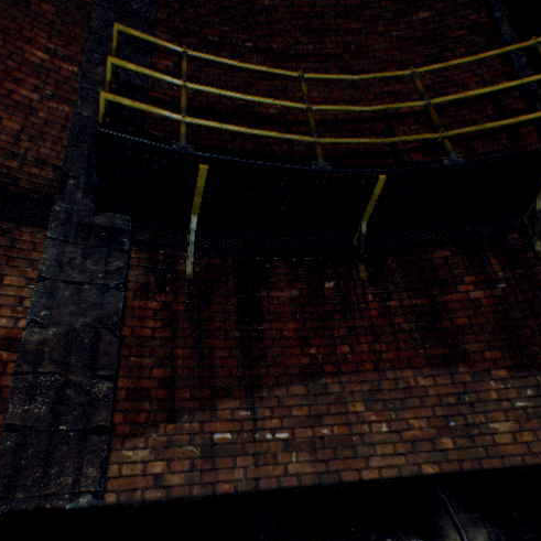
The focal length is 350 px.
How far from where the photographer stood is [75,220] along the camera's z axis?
315cm

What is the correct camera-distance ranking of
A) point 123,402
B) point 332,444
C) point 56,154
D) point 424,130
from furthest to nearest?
point 424,130 > point 56,154 > point 332,444 > point 123,402

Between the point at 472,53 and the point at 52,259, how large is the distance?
5.74 metres

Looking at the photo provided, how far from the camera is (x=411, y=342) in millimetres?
3564

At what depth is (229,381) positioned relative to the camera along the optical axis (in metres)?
3.10

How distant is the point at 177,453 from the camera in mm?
2677

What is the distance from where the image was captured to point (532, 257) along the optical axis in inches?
154

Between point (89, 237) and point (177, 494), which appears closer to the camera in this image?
point (177, 494)

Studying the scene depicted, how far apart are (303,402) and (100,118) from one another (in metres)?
2.94

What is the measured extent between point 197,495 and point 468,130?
3862 millimetres

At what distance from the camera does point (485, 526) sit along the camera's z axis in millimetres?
1422

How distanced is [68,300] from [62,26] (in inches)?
133

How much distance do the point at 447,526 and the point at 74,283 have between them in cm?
292

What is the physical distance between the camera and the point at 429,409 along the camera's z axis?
10.6 ft

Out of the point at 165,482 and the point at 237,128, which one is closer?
the point at 165,482

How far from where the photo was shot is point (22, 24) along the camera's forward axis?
3.84 metres

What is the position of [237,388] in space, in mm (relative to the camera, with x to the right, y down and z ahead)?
(-306, 1069, 3092)

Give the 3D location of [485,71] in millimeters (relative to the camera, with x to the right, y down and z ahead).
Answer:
(2801, -2594, 4958)

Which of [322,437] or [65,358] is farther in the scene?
[322,437]

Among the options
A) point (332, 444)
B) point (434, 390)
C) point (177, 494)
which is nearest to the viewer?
point (177, 494)

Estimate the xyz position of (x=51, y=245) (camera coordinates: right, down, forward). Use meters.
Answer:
(-1.88, -0.21, 2.94)

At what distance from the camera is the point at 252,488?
2703 millimetres

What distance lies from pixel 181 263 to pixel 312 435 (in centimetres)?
206
